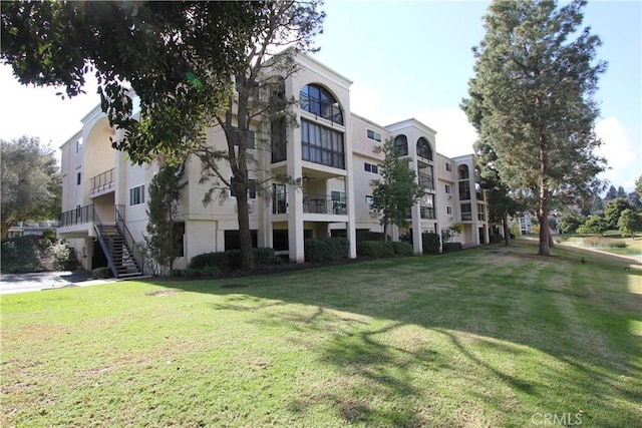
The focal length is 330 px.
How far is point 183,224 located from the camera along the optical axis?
1644 cm

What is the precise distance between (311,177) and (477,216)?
3007cm

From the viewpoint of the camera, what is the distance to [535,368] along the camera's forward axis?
416 centimetres

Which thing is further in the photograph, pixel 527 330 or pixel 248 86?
pixel 248 86

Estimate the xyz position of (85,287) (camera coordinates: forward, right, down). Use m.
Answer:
(12.48, -8.88, 2.76)

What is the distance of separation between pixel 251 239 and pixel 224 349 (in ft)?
41.2

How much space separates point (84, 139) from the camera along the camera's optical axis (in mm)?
24750

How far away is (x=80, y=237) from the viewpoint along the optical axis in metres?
23.0

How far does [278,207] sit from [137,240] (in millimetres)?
8153

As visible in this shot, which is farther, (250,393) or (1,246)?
(1,246)

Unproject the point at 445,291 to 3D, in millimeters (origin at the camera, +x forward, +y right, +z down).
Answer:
(10078, 3806, 2354)

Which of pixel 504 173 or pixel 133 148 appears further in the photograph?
pixel 504 173

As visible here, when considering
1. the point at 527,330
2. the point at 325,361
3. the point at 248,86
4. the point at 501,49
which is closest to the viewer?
the point at 325,361

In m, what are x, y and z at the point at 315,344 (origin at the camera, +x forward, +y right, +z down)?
(4.93, -0.08, 1.94)

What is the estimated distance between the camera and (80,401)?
3.28 m

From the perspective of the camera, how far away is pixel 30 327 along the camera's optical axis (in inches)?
232

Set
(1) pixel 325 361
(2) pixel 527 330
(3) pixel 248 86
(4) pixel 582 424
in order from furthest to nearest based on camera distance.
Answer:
(3) pixel 248 86, (2) pixel 527 330, (1) pixel 325 361, (4) pixel 582 424

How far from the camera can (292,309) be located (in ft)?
24.0

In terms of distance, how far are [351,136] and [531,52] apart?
44.7ft

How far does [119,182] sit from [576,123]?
2987cm

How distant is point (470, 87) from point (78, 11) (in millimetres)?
33618

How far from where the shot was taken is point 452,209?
1624 inches

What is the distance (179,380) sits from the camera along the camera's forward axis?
371 cm
